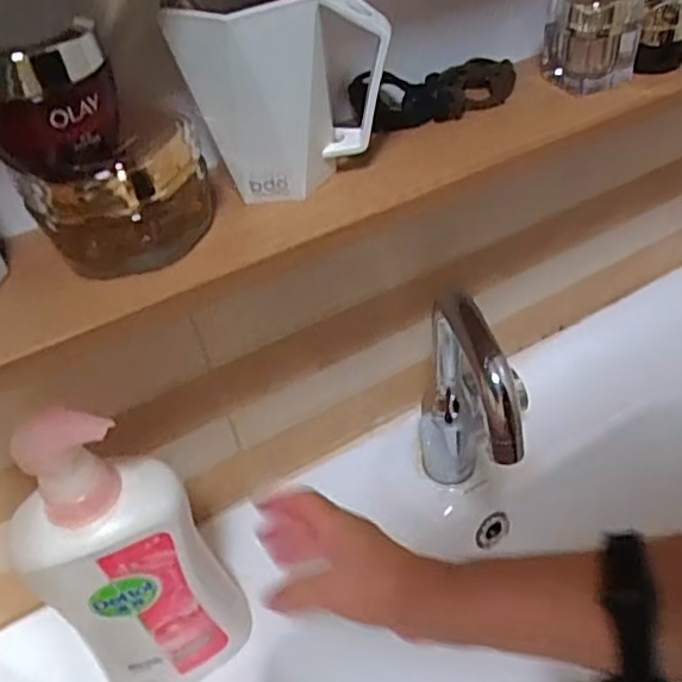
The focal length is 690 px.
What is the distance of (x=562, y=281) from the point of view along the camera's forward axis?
679mm

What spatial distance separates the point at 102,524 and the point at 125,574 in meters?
0.04

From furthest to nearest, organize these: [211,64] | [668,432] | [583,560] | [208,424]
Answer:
[668,432] > [208,424] > [583,560] > [211,64]

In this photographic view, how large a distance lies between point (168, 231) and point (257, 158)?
59 mm

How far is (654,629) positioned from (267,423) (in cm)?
33.3

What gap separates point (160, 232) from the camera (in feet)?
1.10

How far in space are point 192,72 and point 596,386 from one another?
51.8 centimetres

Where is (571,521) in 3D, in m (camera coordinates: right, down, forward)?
(0.212, 0.165, 0.630)

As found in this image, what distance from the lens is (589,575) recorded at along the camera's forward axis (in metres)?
0.39

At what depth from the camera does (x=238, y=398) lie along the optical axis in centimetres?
56.7

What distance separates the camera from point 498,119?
416 millimetres

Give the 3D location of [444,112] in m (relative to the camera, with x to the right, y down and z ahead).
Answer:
(0.065, -0.144, 0.421)

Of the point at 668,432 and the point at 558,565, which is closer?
the point at 558,565

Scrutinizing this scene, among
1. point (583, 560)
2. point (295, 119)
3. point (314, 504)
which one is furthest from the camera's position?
point (314, 504)

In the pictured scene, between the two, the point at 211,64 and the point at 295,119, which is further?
the point at 295,119

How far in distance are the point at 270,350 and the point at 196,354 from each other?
64 millimetres

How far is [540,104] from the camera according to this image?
41.7cm

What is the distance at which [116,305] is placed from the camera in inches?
12.96

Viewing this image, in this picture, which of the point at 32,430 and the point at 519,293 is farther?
the point at 519,293

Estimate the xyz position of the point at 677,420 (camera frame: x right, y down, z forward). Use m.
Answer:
(0.327, 0.077, 0.653)

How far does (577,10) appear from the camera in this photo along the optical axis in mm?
403

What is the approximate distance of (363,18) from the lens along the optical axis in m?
0.32

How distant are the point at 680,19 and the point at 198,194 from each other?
1.063 feet
